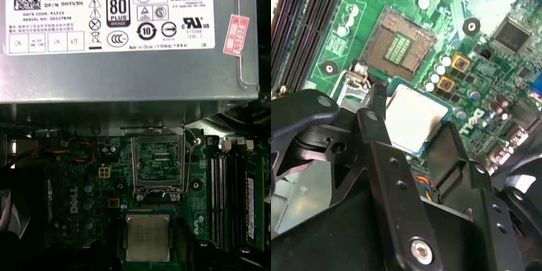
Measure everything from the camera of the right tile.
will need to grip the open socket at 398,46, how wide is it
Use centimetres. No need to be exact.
About 4 cm
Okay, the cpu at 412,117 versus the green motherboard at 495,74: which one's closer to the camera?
The cpu
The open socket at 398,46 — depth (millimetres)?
About 196 mm
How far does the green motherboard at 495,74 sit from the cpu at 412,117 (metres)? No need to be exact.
About 0.10 m
